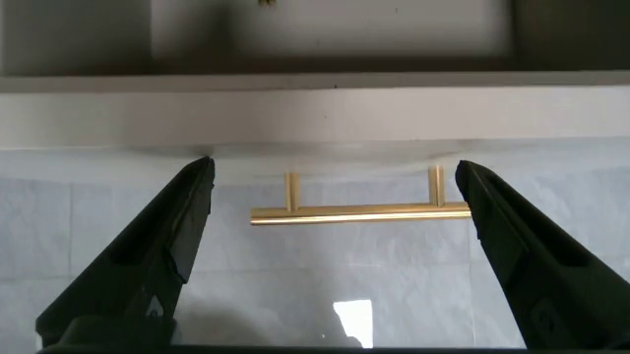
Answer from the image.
<question>Quick one: depth of the surface at <274, 299> (cm)? Answer in a sentence.</question>
<answer>The camera is 66.0 cm from the surface at <274, 299>.</answer>
<question>Is the gap between the camera and the surface at <593, 200> smaller than 100 cm? True or false?</question>
<answer>True.</answer>
<question>How far does the surface at <282, 315> sit from the surface at <593, 200> (cm)? Answer in a sentence.</question>
<answer>My estimate is 67.9 cm.</answer>
